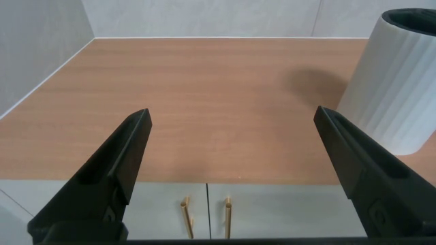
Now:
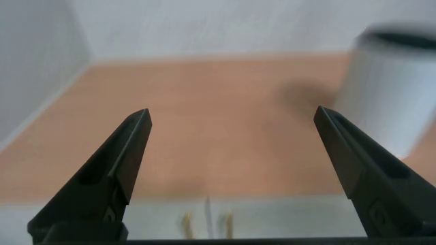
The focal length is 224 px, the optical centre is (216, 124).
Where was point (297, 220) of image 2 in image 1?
[297, 210]
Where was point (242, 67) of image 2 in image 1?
[249, 51]
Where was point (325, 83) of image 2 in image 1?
[335, 71]
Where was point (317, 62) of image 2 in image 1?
[327, 50]
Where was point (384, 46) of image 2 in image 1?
[406, 31]
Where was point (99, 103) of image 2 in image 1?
[100, 81]
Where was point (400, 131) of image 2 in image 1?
[413, 124]
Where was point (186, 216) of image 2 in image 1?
[185, 202]
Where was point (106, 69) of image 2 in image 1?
[109, 46]
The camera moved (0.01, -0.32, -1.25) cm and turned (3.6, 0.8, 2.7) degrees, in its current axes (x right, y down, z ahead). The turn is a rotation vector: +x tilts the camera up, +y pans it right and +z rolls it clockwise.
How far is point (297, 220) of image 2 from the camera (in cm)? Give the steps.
Match in image 1: (297, 210)
Lens distortion: small
Without the rotation = (297, 210) rotated by (-3.6, -0.8, -2.7) degrees = (300, 222)
Shift in x = 300 − 297 = 3 px, too small to triangulate
Depth by eye ≈ 38.1 cm
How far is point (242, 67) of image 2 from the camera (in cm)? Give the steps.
Match in image 1: (249, 51)
Lens distortion: small
Without the rotation = (249, 51) rotated by (-3.6, -0.8, -2.7) degrees = (242, 65)
Shift in y = 65 − 67 = -2 px, too small to triangulate
Depth by eye ≈ 69.6 cm
